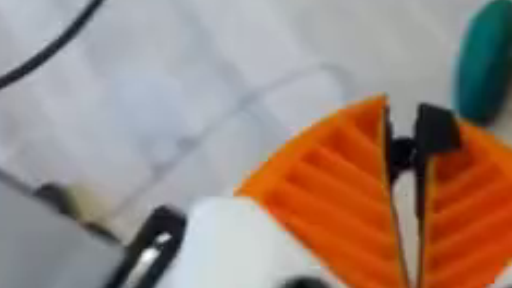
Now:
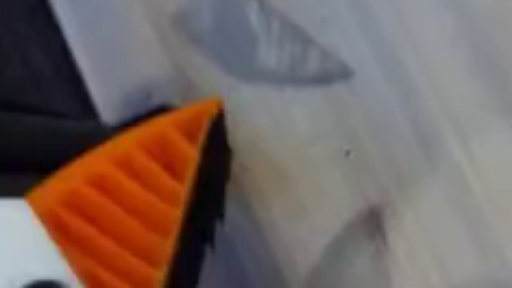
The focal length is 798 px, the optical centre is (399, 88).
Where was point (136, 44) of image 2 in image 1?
out of view
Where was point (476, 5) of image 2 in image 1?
out of view
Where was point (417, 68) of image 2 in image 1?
out of view
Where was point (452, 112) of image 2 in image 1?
out of view
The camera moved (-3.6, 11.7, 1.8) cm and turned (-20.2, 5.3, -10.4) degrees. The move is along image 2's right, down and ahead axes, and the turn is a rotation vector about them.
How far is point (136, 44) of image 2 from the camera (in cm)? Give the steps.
In image 1: out of view, so can't triangulate
Depth by eye ≈ 45.1 cm
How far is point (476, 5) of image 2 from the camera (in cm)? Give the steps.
In image 1: out of view, so can't triangulate
Depth by eye ≈ 43.3 cm
